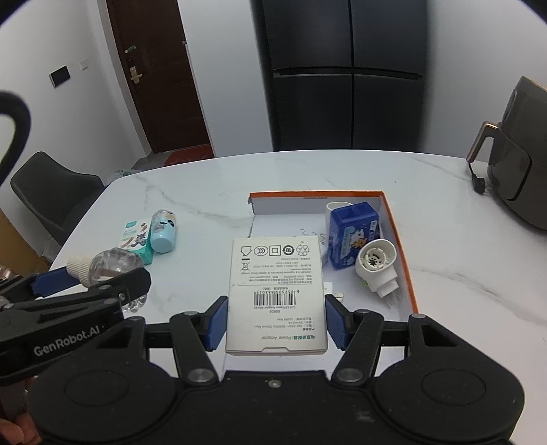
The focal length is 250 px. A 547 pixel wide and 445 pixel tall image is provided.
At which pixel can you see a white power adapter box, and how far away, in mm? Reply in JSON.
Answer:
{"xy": [277, 284], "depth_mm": 138}

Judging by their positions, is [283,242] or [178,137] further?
[178,137]

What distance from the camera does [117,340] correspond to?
7.3 cm

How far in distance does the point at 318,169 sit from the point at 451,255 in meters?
0.334

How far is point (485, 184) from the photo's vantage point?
44.3 cm

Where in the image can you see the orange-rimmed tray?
(400, 240)

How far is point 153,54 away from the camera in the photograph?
1.610 meters

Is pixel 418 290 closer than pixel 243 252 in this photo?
No

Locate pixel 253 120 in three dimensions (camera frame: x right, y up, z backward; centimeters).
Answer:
(-11.3, 64.0, -125.8)

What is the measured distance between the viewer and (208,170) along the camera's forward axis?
1.977 feet

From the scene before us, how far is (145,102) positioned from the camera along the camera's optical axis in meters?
1.968

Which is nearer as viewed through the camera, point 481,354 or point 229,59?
point 481,354

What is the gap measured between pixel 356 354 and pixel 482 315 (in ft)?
1.156

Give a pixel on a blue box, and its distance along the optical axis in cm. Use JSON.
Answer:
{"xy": [352, 233], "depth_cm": 31.2}

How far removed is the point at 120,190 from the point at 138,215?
0.605ft

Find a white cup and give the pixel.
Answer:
[328,219]

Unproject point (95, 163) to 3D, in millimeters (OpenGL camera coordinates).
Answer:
(-1484, 638, -1660)

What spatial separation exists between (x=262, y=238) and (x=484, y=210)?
1.715 ft

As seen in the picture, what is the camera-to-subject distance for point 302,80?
3.594 feet

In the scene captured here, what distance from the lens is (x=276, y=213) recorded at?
1.483 ft

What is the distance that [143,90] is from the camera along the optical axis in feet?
6.143
